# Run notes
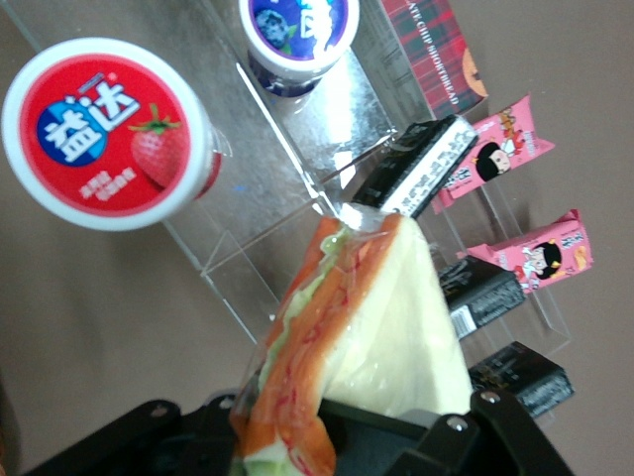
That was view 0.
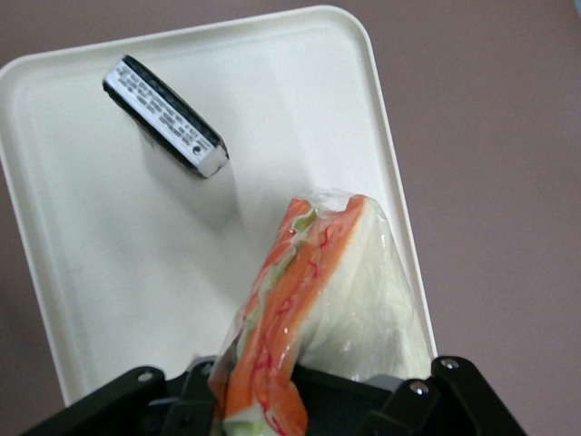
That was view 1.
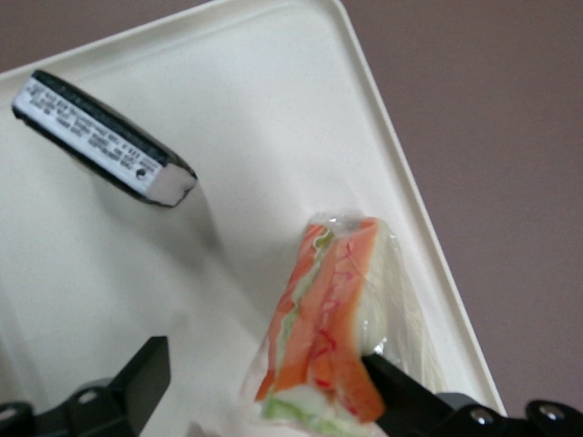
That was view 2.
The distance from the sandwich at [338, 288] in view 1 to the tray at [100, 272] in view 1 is 0.195 m.
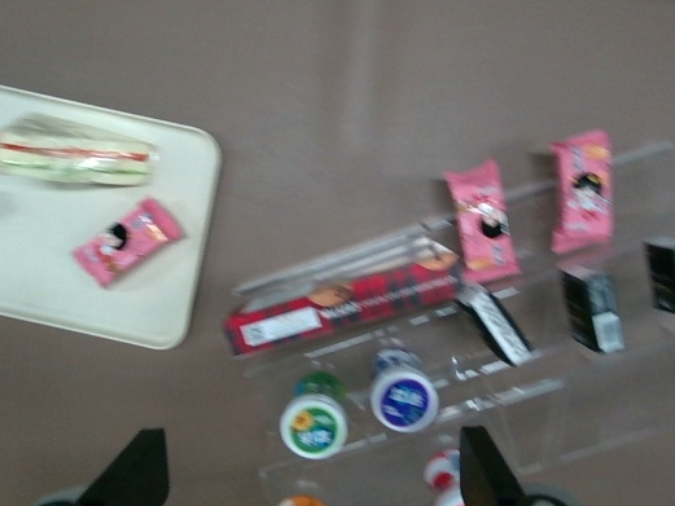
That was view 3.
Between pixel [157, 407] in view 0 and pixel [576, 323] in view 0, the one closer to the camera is pixel [157, 407] in view 0.
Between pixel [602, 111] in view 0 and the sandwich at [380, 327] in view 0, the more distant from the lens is pixel [602, 111] in view 0.
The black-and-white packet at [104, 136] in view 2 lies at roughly 0.157 m from the camera.
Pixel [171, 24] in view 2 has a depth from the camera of 0.211 m.
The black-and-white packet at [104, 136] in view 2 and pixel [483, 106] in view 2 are 0.222 m apart.
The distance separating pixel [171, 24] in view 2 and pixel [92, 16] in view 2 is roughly 0.049 m.
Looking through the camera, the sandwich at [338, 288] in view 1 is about 0.132 m away.
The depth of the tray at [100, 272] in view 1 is 0.248 m.
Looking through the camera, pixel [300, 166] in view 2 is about 0.217 m away.
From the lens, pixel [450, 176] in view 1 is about 0.277 m away.
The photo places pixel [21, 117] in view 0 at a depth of 0.103 m.
